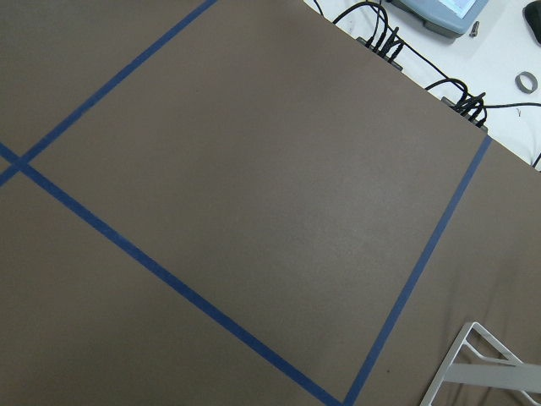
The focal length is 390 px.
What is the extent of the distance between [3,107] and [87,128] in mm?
84

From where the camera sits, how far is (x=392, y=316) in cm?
40.9

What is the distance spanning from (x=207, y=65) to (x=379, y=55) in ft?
0.881

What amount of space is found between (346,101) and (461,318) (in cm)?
28.7

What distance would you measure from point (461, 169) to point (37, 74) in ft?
1.666

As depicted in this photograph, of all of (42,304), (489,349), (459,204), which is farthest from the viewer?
(459,204)

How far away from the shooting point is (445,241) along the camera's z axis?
45.5 centimetres

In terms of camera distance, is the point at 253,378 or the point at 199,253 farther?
the point at 199,253

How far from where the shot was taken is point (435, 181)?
0.482 metres

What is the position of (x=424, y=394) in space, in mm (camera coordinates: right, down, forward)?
(153, 192, 389)

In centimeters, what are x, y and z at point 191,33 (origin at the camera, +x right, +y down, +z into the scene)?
(-9.8, -20.7, 48.1)

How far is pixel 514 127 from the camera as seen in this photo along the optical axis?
26.98 inches

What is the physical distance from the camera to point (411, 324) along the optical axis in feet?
1.348

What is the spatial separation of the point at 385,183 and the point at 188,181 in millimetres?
229

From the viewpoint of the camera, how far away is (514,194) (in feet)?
1.645

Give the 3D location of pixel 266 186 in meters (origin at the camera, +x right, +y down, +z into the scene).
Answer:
(-0.005, -0.017, 0.431)

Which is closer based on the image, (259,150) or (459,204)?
(259,150)

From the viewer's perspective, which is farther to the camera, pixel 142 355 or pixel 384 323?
pixel 384 323

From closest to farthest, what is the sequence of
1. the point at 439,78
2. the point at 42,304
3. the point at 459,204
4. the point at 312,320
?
the point at 42,304 → the point at 312,320 → the point at 459,204 → the point at 439,78

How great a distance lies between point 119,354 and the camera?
0.343 meters

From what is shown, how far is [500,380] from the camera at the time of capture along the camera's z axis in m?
0.321

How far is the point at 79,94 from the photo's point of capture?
421 mm

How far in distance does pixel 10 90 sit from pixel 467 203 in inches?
20.91
